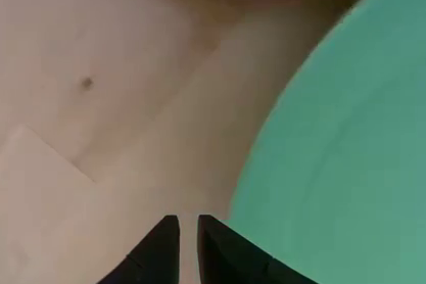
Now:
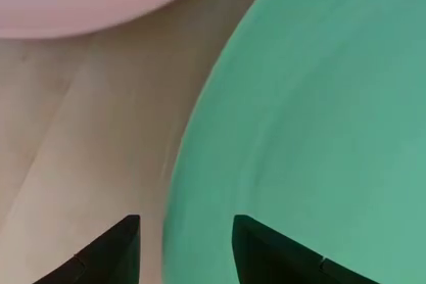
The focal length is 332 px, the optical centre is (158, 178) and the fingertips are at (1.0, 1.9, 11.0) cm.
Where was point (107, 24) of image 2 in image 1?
out of view
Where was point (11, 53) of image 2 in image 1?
[177, 5]
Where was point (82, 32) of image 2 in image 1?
out of view
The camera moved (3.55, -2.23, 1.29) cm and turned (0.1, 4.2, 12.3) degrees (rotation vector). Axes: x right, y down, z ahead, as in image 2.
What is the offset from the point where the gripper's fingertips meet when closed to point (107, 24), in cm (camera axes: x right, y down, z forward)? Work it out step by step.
Same point in image 1: out of view, so can't triangulate
Depth by eye ≈ 11.1 cm
Right of the camera = (x − centre x) × depth / focal length = (107 − 158) × 11.1 / 332 = -1.7 cm
Down from the camera = (y − centre y) × depth / focal length = (24 − 178) × 11.1 / 332 = -5.1 cm
From the fingertips = (right, down, depth) − fingertips = (-1.7, -5.1, 11.1) − (1.0, 1.9, 11.0) = (-2.7, -7.0, 0.1) cm
Is that point where the fingertips would close? no
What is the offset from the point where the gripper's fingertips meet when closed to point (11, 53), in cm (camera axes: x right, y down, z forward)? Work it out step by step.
Same point in image 1: (177, 5)
Lens distortion: small
With the camera's turn undone = (177, 5) rotated by (-0.1, -4.2, -12.3) degrees = (116, 8)
Parallax in x = 116 − 11 = 105 px
Pixels from centre = 116 − 158 = -42 px
Depth = (focal length × move right − pixels from centre × move ahead) / parallax = (332 × 3.55 − (-42) × 1.29) / 105 = (1178.6 − (-54.18)) / 105 = 1232.78 / 105 = 11.7 cm
Right of the camera = (x − centre x) × depth / focal length = (11 − 158) × 11.7 / 332 = -5.2 cm
Down from the camera = (y − centre y) × depth / focal length = (53 − 178) × 11.7 / 332 = -4.4 cm
From the fingertips = (right, down, depth) − fingertips = (-5.2, -4.4, 11.7) − (1.0, 1.9, 11.0) = (-6.2, -6.3, 0.7) cm
Is that point where the fingertips would close? no
